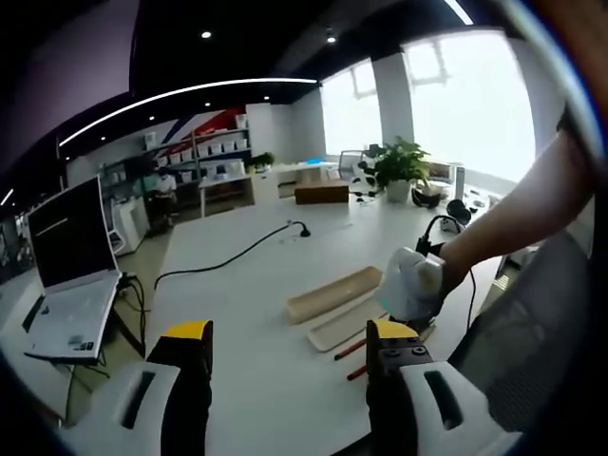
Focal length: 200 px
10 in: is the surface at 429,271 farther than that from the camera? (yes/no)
no

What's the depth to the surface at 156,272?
2.085 m from the camera.

